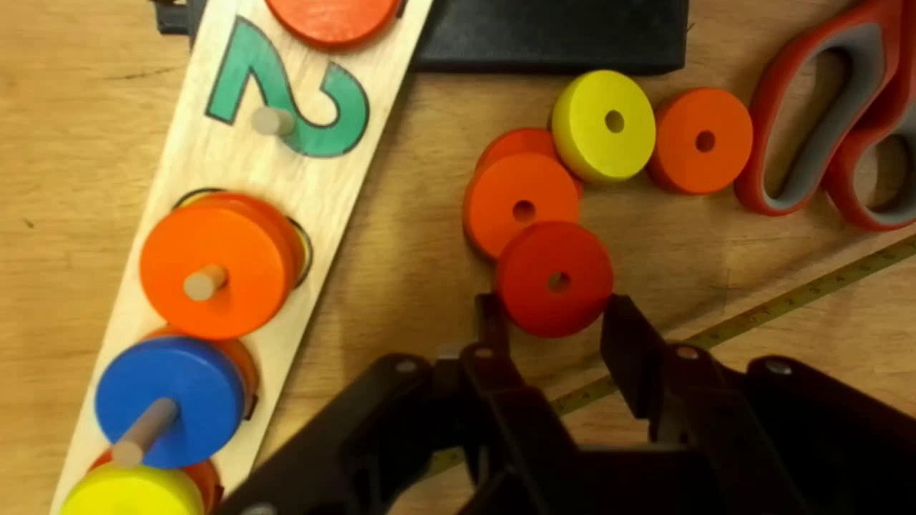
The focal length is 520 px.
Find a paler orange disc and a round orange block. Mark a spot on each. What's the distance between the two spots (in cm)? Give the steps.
Paler orange disc: pixel (512, 185), depth ≈ 16.3 cm
Round orange block: pixel (551, 261), depth ≈ 15.8 cm
Difference in the image plane ≈ 2.6 cm
Depth difference = 16.3 - 15.8 = 0.5 cm
Straight-line distance = sqrt(difference in the image plane^2 + depth difference^2) = sqrt(2.6^2 + 0.5^2) = 2.6 cm
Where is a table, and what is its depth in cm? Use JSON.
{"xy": [715, 246], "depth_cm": 19.8}
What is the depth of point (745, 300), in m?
0.203
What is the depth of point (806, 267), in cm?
20.5
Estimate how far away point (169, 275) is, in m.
0.132
